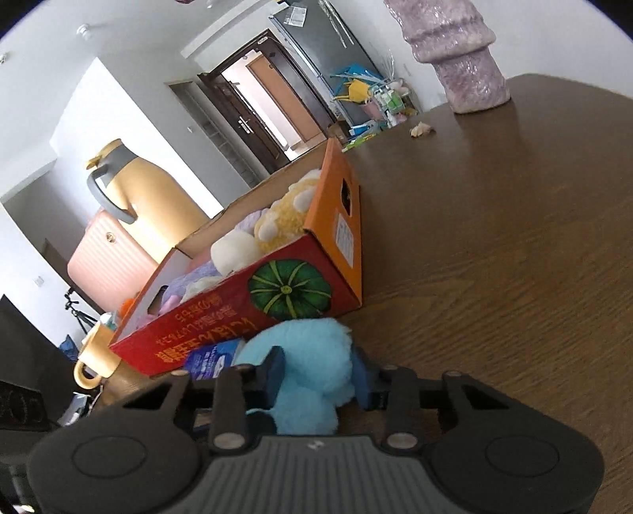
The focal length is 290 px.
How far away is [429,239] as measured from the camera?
0.213 m

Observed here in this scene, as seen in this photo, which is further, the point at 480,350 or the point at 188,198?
the point at 188,198

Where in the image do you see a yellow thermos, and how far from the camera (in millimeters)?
(146, 194), 434 millimeters

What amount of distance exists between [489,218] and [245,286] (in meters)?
0.184

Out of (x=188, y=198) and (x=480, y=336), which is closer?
(x=480, y=336)

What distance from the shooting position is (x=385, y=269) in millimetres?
220

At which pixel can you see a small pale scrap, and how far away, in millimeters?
(421, 130), 371 millimeters

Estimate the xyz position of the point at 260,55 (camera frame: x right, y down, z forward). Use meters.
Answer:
(-0.912, -3.669, 3.565)

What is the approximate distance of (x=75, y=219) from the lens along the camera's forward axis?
9.240 ft

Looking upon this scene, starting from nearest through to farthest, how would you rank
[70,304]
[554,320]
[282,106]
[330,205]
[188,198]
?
[554,320], [330,205], [188,198], [70,304], [282,106]

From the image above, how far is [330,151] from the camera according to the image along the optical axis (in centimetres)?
27.7

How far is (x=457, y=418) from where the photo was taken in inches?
2.46

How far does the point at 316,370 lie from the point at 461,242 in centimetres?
13.7

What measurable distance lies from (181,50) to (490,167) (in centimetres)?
485.9

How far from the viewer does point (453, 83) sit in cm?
32.0

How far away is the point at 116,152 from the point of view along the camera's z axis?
1.327 feet

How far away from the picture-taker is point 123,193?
41.3 cm

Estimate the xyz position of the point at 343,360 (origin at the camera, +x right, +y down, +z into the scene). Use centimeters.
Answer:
(1.2, 3.4, 13.3)

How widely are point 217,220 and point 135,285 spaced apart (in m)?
0.344
